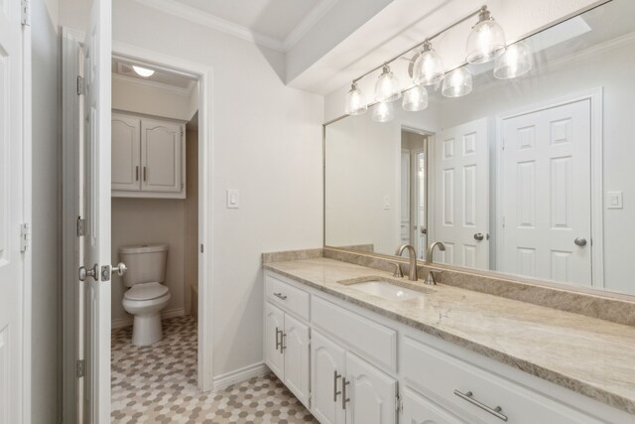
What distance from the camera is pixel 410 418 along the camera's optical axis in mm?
1002

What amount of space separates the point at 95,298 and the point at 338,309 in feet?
3.17

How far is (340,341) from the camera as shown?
1.33m

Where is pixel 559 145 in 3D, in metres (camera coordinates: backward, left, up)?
(-1.12, -0.91, 0.25)

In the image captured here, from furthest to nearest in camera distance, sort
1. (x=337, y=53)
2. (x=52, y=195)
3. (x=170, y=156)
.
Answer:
(x=170, y=156), (x=337, y=53), (x=52, y=195)

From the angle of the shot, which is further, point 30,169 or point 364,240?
point 364,240

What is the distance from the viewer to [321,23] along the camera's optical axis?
179 cm

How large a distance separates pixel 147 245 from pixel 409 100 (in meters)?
2.77

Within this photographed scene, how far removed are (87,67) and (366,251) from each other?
5.98 feet

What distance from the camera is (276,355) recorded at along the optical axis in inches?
73.7

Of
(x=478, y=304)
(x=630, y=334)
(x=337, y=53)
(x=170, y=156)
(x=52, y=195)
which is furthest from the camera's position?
(x=170, y=156)

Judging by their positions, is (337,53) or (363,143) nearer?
(337,53)

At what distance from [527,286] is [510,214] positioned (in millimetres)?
295

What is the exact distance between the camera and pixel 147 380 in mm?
1961

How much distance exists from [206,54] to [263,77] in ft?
1.26

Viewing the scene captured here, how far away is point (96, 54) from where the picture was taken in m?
1.08

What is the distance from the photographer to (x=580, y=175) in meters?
1.06

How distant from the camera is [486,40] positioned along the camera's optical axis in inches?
47.5

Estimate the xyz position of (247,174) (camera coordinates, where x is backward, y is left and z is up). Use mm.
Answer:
(-2004, 470, 253)

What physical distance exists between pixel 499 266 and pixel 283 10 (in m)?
1.83

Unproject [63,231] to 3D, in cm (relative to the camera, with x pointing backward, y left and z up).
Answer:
(-148, 126, -10)

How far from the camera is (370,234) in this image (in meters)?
2.03

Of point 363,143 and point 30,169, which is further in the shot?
point 363,143
